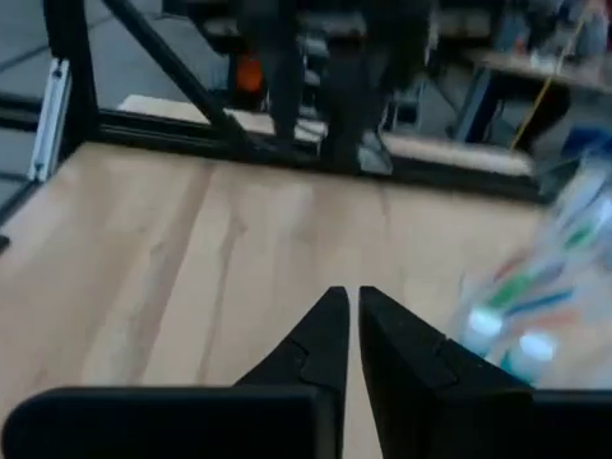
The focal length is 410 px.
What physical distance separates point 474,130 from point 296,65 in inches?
102.95

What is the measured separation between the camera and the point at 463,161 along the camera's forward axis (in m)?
0.710

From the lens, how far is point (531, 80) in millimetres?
2293

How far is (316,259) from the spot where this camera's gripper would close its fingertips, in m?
0.348

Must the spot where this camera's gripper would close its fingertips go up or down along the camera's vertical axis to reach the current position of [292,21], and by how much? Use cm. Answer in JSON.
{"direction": "up", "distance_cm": 13.8}

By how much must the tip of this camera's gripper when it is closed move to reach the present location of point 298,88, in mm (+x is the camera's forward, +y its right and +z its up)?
(131, -16, 101)

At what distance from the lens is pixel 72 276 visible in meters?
0.377

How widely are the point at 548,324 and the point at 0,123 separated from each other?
67.3cm

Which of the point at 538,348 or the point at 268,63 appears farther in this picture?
the point at 538,348

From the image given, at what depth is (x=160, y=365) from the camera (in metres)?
0.322

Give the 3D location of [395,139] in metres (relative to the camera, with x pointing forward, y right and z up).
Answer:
(0.738, 0.161, 0.161)

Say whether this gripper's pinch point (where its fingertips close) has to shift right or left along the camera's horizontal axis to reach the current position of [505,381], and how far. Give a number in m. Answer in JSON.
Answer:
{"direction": "right", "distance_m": 0.017}

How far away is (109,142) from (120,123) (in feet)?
0.112

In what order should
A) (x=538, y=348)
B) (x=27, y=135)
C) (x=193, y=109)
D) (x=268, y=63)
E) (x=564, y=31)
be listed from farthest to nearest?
(x=564, y=31) → (x=193, y=109) → (x=27, y=135) → (x=538, y=348) → (x=268, y=63)

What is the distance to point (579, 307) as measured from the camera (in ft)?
0.960

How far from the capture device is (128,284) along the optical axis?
0.380m

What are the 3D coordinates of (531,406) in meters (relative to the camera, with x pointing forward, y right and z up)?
(0.035, 0.020, -0.015)

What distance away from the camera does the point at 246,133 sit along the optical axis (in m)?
0.583

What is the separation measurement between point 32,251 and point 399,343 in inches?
16.66

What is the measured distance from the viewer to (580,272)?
295mm

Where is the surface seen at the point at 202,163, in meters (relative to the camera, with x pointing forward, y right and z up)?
(0.577, -0.144, 0.091)

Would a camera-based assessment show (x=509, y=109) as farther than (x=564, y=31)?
Yes

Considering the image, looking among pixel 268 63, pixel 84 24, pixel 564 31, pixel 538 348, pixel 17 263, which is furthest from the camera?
pixel 564 31

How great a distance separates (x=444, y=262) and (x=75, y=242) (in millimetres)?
405

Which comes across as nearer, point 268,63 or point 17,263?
point 268,63

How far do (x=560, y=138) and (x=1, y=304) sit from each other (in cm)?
358.5

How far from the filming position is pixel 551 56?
2.103 m
